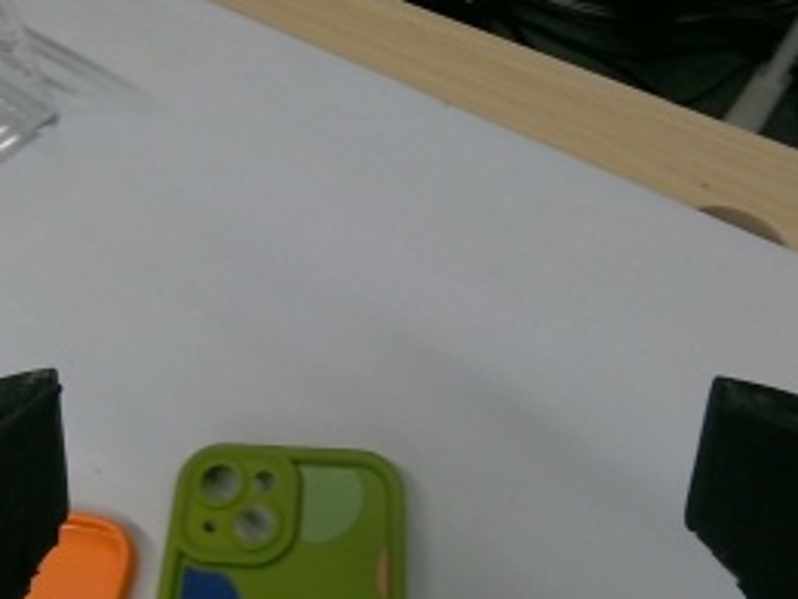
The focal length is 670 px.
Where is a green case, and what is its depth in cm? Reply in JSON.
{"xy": [305, 591], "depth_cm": 20.1}
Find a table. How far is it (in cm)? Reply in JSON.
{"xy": [612, 130], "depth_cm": 35.4}
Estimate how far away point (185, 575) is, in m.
0.20
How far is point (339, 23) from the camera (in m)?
0.41
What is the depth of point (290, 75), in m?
0.36
